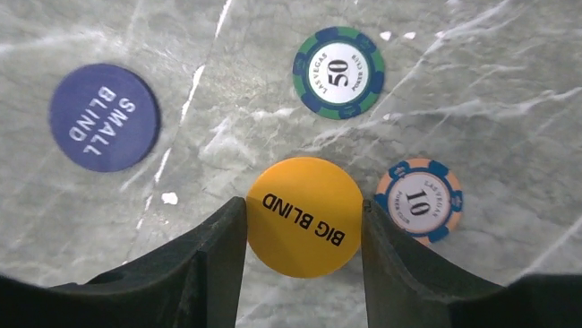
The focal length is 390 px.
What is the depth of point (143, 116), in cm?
17.1
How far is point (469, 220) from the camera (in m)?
0.18
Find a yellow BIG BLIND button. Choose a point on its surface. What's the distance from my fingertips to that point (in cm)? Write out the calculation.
Where the fingertips would meet: pixel (304, 207), depth: about 14.9 cm
Yellow BIG BLIND button: pixel (305, 196), depth: about 14.9 cm
Forward = object depth - fingertip depth = 14.9 - 14.9 = 0.0 cm
Right of the fingertips: about 0.0 cm
Down from the fingertips: about -0.4 cm
Distance = sqrt(forward^2 + right^2 + down^2) = sqrt(0.0^2 + 0.0^2 + (-0.4)^2) = 0.4 cm
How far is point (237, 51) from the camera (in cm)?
17.1
